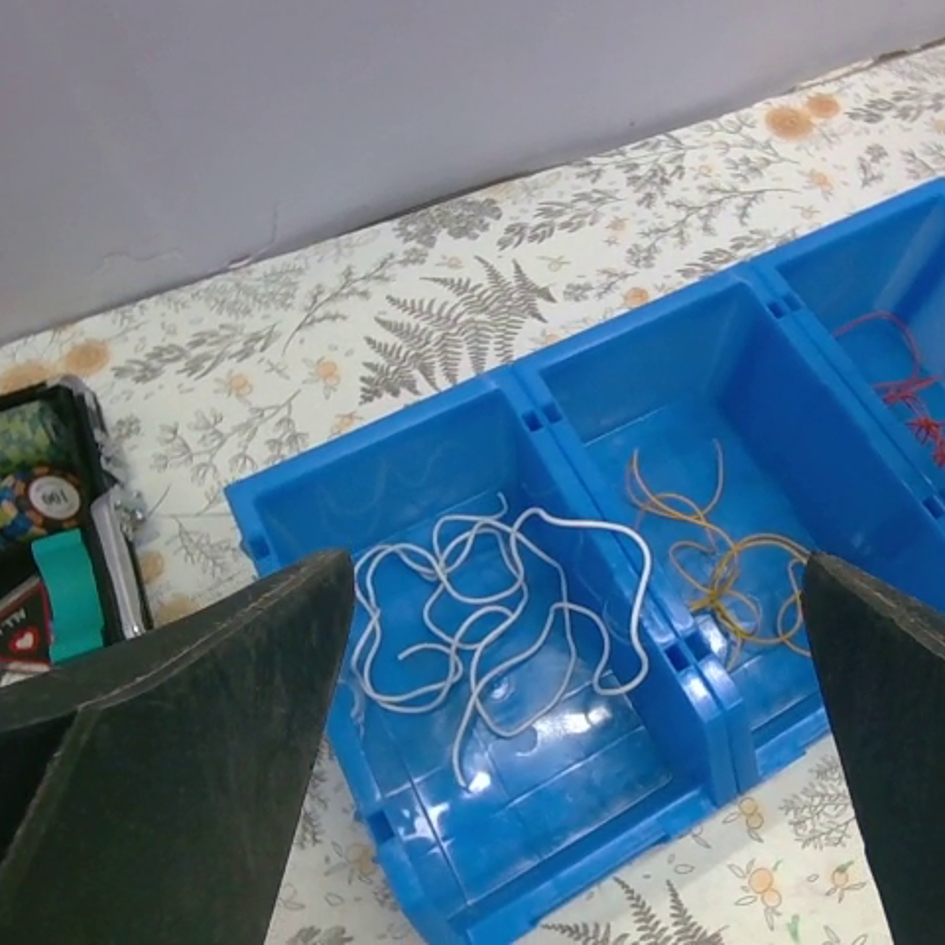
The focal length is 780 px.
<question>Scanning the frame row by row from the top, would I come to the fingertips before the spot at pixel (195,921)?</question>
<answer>Yes.</answer>
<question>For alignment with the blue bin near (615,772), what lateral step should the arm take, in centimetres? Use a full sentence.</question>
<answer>I need to move sideways to line up with the blue bin near (615,772), and the move is 1.7 cm right.</answer>
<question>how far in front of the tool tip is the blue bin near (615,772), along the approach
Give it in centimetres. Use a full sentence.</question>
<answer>Along the gripper's pointing direction, the blue bin near (615,772) lies ahead of the fingertips by 6.4 cm.</answer>
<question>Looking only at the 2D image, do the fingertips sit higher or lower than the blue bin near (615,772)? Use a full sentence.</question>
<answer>The fingertips are higher in the 2D image.</answer>
